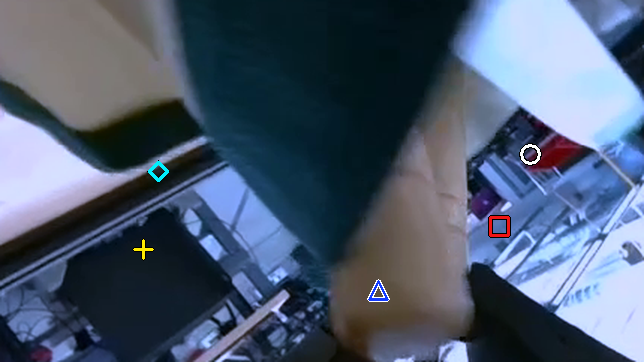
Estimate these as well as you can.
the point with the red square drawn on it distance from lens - 5.29 meters
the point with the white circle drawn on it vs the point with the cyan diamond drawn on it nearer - The point with the cyan diamond drawn on it
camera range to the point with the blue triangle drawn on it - 0.08 meters
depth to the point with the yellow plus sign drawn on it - 2.27 meters
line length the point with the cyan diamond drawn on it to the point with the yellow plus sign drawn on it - 2.05 meters
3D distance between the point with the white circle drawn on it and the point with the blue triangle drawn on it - 5.07 meters
